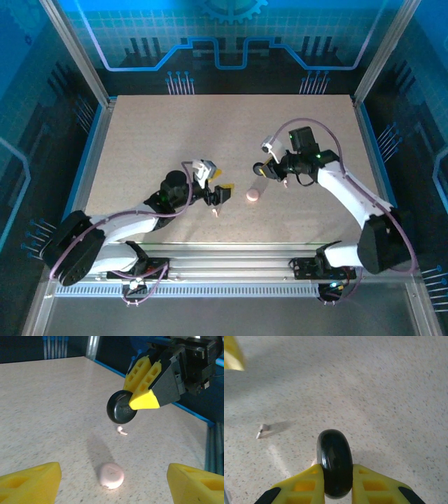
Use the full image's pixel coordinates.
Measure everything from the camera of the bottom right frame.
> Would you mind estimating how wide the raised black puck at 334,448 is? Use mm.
19 millimetres
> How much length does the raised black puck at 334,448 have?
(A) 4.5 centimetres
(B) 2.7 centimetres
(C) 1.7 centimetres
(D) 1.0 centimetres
(A) 4.5 centimetres
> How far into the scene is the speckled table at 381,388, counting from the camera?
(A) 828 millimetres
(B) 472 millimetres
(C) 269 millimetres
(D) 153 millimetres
(C) 269 millimetres
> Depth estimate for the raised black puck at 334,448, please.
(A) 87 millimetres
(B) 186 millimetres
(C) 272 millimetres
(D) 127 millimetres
(A) 87 millimetres
